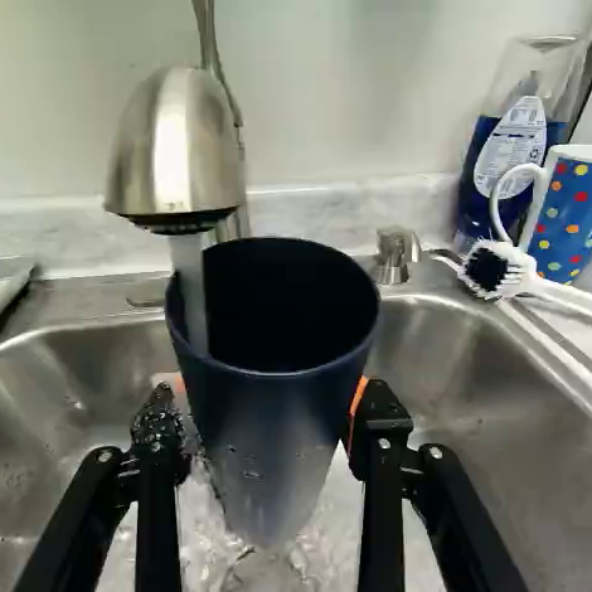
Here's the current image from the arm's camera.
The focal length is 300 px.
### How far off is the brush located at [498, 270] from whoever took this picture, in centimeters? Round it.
Approx. 31 cm.

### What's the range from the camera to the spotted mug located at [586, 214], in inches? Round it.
Approx. 11 in.

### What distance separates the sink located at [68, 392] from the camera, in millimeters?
Approx. 351 mm.

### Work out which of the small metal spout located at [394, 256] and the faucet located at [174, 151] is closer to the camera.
The faucet.

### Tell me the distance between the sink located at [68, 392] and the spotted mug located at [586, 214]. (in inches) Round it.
Approx. 23 in.

